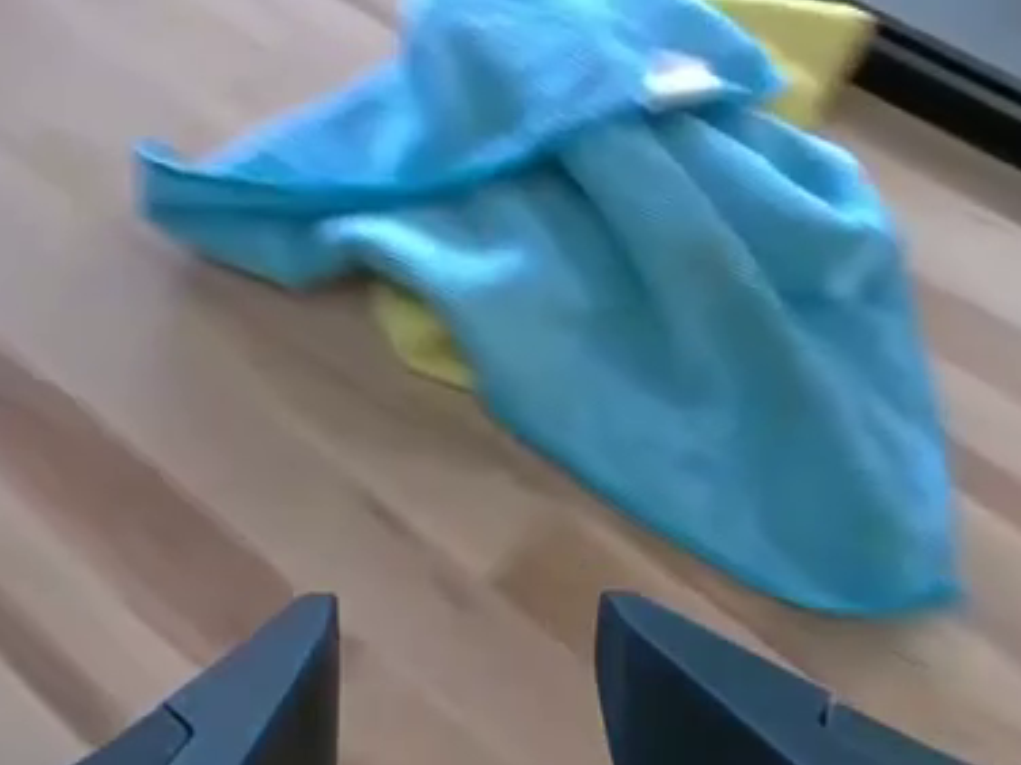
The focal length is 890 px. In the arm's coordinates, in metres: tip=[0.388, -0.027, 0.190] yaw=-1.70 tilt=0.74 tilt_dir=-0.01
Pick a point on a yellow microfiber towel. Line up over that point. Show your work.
Yellow microfiber towel: pixel (810, 31)
Where the gripper would land: (496, 753)
Offset right in the image ~ 0.137 m
Offset up in the image ~ 0.274 m
Image right, in the arm's axes = (cos(yaw), sin(yaw)) = (cos(-1.70), sin(-1.70)) = (-0.129, -0.992)
Image up, in the arm's axes = (-sin(yaw), cos(yaw)) = (0.992, -0.129)
Move = offset right * image right + offset up * image up = 0.137 * (-0.129, -0.992) + 0.274 * (0.992, -0.129) = (0.254, -0.171) m
Goal = tip + move = (0.388, -0.027) + (0.254, -0.171) = (0.642, -0.198) m
Distance to move = sqrt(0.254**2 + (-0.171)**2) = 0.306 m
Already lined up (within 0.02 m)? 0.306 >= 0.02, so no
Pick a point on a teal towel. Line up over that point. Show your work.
Teal towel: pixel (642, 242)
Where the gripper would land: (496, 753)
Offset right in the image ~ 0.059 m
Offset up in the image ~ 0.173 m
Image right, in the arm's axes = (cos(yaw), sin(yaw)) = (cos(-1.70), sin(-1.70)) = (-0.129, -0.992)
Image up, in the arm's axes = (-sin(yaw), cos(yaw)) = (0.992, -0.129)
Move = offset right * image right + offset up * image up = 0.059 * (-0.129, -0.992) + 0.173 * (0.992, -0.129) = (0.164, -0.081) m
Goal = tip + move = (0.388, -0.027) + (0.164, -0.081) = (0.552, -0.108) m
Distance to move = sqrt(0.164**2 + (-0.081)**2) = 0.183 m
Already lined up (within 0.02 m)? 0.183 >= 0.02, so no
